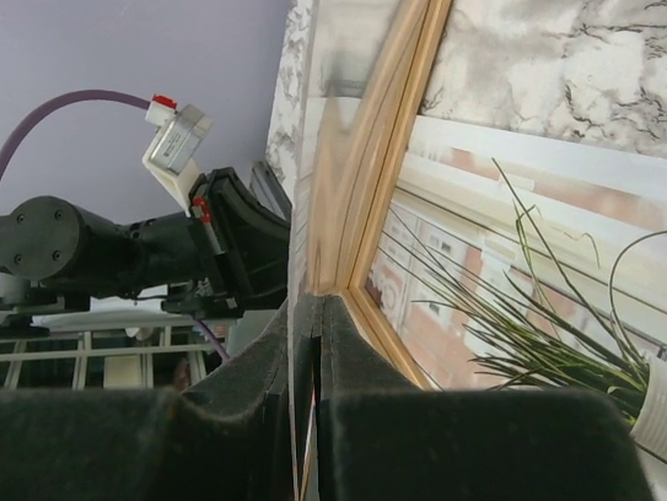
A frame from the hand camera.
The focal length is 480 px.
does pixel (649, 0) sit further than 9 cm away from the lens yes
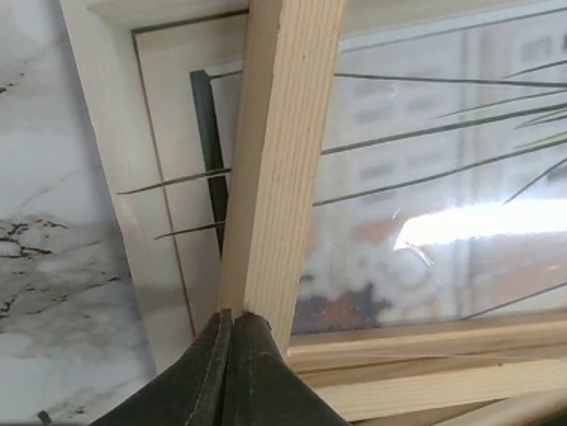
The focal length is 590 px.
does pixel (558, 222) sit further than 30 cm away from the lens no
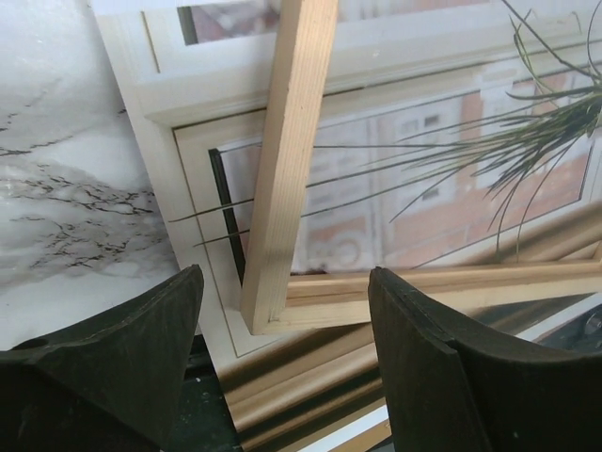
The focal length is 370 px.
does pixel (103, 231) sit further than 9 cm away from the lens yes
